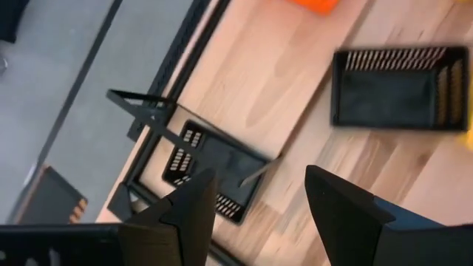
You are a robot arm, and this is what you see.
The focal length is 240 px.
What's the straight-line gap from fingertip to the black basket at (400, 89) (mm)? Roughly is fine. Leave out the unit.
Answer:
346
